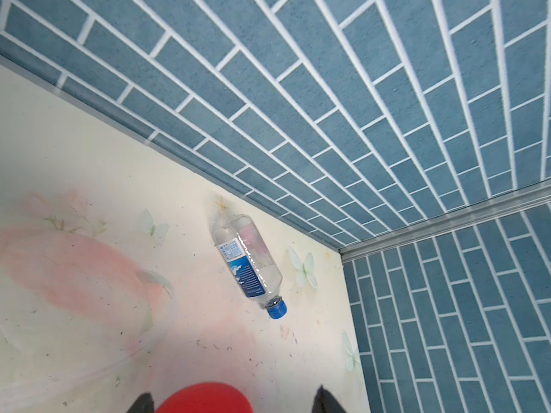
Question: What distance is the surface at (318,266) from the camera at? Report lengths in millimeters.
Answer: It's about 692 mm away.

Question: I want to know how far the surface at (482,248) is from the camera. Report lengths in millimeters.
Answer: The camera is 713 mm from the surface at (482,248).

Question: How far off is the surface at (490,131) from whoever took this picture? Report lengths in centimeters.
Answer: The camera is 51.4 cm from the surface at (490,131).

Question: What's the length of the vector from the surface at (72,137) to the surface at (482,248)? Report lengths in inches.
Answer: I get 32.4 in.

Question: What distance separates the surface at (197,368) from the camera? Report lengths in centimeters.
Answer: The surface at (197,368) sits about 32.5 cm away.

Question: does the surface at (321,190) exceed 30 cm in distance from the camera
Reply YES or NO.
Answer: YES

